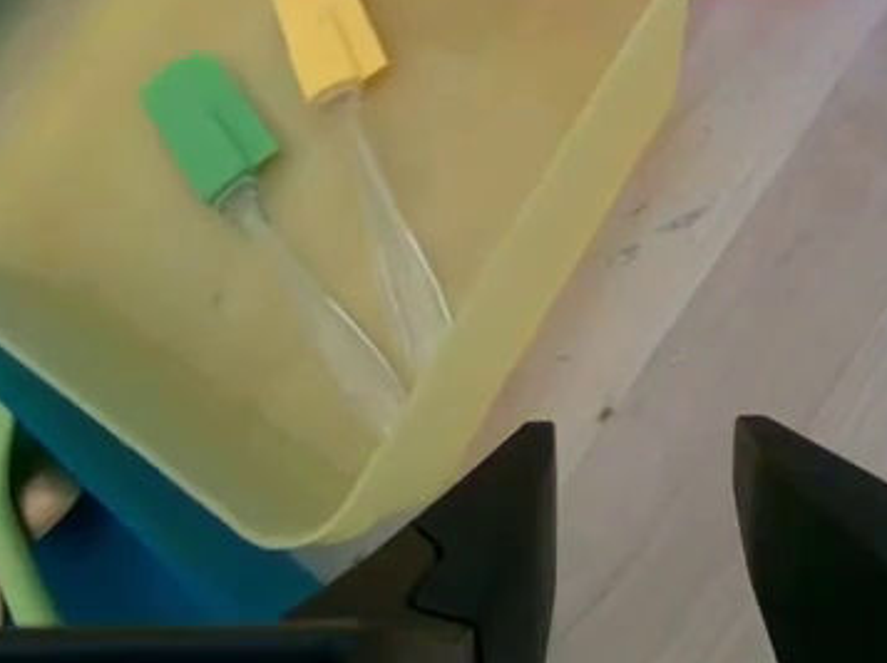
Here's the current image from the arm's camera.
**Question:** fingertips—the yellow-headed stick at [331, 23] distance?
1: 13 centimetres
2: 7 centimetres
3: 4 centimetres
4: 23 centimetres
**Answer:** 4: 23 centimetres

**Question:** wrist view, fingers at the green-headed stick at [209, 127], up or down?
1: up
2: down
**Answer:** 1: up

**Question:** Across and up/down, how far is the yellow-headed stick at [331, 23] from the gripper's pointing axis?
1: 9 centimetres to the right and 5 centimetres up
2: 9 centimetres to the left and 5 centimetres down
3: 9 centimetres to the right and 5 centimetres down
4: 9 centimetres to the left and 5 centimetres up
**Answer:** 4: 9 centimetres to the left and 5 centimetres up

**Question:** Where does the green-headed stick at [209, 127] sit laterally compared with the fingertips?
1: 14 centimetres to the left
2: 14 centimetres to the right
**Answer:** 1: 14 centimetres to the left

